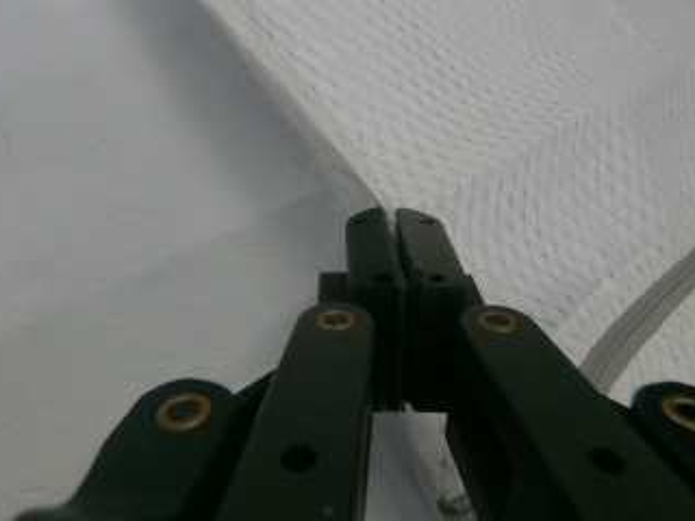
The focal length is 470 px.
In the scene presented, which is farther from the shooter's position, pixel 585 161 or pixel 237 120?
pixel 585 161

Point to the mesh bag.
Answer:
[570,131]

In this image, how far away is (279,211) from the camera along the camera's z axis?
0.124m

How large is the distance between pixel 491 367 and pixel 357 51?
0.395 feet

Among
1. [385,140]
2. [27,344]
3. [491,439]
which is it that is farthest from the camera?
[385,140]

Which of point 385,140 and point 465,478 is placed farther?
point 385,140

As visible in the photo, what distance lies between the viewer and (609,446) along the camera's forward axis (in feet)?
0.171

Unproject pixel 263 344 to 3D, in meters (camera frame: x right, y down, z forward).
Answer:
(-0.020, 0.020, 0.112)

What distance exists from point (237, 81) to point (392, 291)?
8.6cm

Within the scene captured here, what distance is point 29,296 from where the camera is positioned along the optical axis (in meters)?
0.100

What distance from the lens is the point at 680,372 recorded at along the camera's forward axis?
0.152 m

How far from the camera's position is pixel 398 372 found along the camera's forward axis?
8.7 cm

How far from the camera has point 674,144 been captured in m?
0.190

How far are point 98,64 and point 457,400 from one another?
0.391 ft

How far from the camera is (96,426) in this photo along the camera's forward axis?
0.314 ft

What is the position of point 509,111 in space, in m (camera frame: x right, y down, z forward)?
(0.057, -0.053, 0.165)

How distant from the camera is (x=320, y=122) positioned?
0.416ft

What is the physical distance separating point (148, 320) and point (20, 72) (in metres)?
0.069
